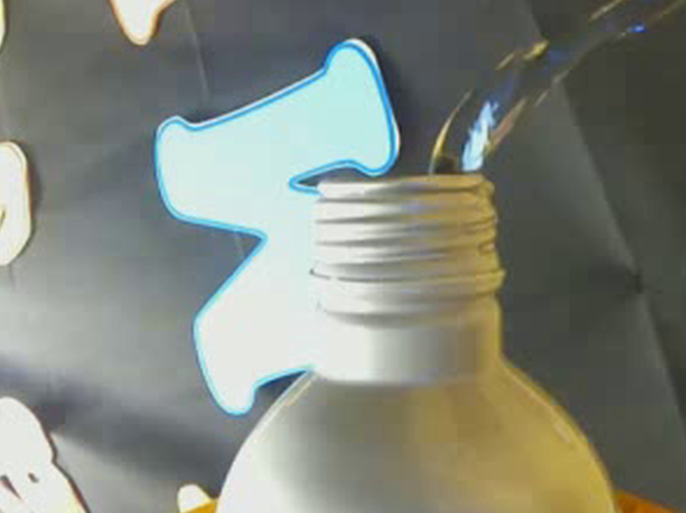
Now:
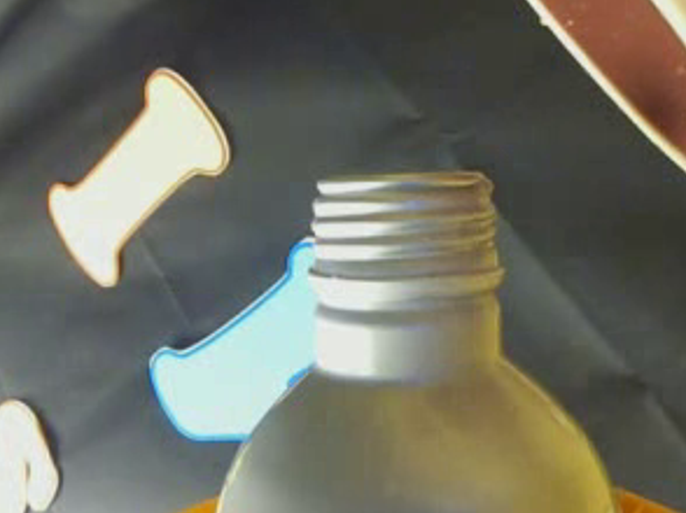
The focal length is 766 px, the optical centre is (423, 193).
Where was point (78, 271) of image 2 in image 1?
[113, 24]
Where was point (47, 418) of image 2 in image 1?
[38, 166]
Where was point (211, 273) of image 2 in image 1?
[246, 53]
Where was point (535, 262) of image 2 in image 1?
[572, 123]
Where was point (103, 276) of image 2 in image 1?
[138, 33]
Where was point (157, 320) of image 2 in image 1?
[178, 88]
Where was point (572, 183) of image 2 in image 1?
[639, 62]
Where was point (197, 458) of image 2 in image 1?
[180, 240]
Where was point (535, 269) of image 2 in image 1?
[570, 129]
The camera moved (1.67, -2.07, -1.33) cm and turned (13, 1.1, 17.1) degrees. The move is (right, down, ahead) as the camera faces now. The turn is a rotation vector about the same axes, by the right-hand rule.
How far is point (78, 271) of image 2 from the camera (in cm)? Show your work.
In image 1: (113, 24)
Lens distortion: too large to triangulate
Depth ~ 90.1 cm
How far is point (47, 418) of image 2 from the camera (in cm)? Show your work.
In image 1: (38, 166)
Lens distortion: too large to triangulate
Depth ~ 88.9 cm
